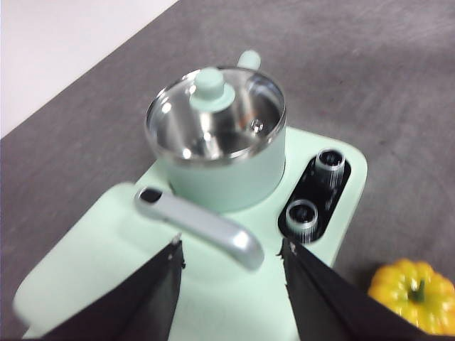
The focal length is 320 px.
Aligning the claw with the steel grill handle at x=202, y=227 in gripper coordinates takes 3cm left and 8cm down.
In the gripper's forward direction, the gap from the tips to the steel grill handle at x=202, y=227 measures 15cm.
